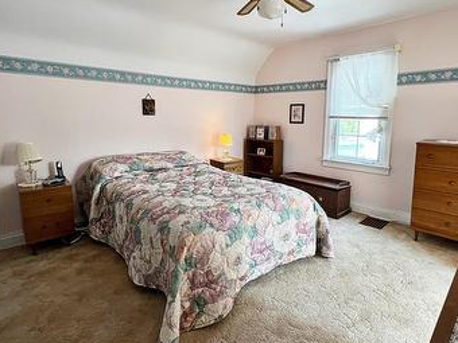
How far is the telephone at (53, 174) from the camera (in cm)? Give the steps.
Edges: (55, 160), (55, 185)
Physical size parallel to the image plane: about 26.7 cm
Apparent size = 185 - 160 = 25 px
Focal length: about 280 px
Depth = focal length * physical size / apparent size = 280 * 26.7 / 25 = 299.0 cm
